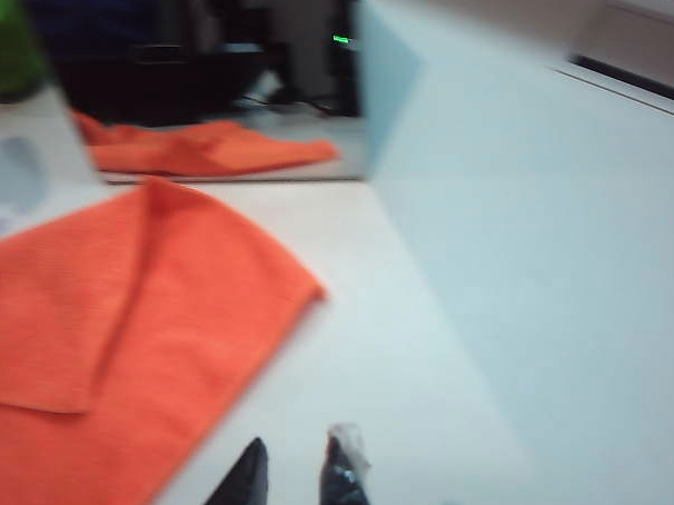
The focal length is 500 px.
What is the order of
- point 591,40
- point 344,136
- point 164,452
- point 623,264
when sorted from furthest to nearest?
point 591,40 → point 344,136 → point 623,264 → point 164,452

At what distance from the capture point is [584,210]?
13.57 inches

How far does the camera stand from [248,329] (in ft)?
0.999

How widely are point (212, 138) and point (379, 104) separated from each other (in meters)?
0.147

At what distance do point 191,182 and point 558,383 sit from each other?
0.923 feet

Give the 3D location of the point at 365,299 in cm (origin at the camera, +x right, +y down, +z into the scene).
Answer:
(1.8, 3.0, 31.7)

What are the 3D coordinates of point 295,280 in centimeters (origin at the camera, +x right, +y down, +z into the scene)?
(-2.7, 1.8, 32.2)

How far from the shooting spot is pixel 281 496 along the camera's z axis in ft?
0.834

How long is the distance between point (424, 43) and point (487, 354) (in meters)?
0.310

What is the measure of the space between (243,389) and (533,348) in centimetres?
16.7

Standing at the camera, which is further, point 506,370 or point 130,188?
point 130,188

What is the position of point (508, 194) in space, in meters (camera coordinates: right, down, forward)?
(0.122, -0.042, 0.358)

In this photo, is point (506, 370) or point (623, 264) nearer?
point (506, 370)

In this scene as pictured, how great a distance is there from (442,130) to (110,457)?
31.6cm

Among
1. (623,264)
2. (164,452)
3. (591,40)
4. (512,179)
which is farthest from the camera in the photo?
(591,40)

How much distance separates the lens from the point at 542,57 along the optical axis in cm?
44.3

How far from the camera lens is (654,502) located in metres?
0.239

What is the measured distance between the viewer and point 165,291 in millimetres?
326

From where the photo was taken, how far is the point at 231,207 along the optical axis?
361 millimetres

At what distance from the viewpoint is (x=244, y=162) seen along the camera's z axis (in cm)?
36.5

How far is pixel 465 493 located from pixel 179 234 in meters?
0.239

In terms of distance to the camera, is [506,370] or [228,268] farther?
[228,268]

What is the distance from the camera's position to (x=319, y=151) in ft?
1.173
